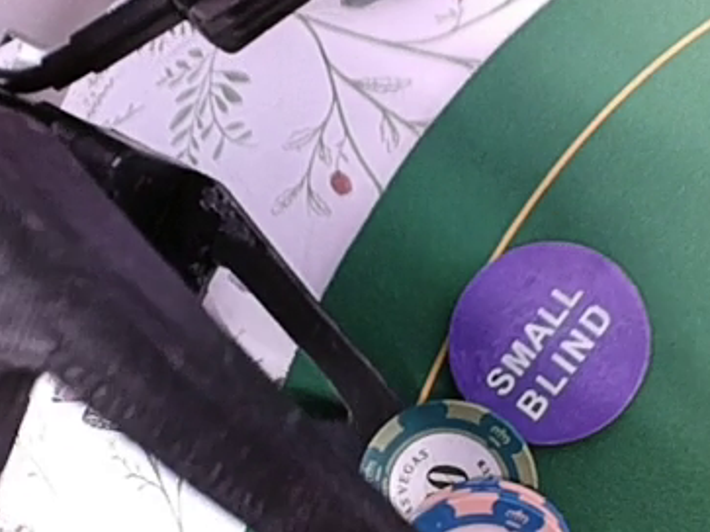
Input: Is point (x=317, y=57) set back farther from the camera than point (x=572, y=345)?
Output: yes
Input: Which one is deeper in the image, point (x=636, y=345) or point (x=59, y=525)? Answer in a sentence.
Output: Checking point (x=59, y=525) against point (x=636, y=345), the farther from the camera turns out to be point (x=59, y=525).
Input: Give me the depth of point (x=90, y=456). Answer in a sentence.
Output: Point (x=90, y=456) appears at a camera distance of 0.191 m.
Input: If you measured from the camera, would point (x=34, y=245) or point (x=630, y=96) be closer? Answer in a sentence.
Output: Of point (x=34, y=245) and point (x=630, y=96), the shallower in depth is point (x=34, y=245).
Input: What distance separates point (x=572, y=345) from point (x=59, y=525)? Answer in a sentence.
Output: Measured in 3D, the distance from point (x=572, y=345) to point (x=59, y=525) is 0.164 m.
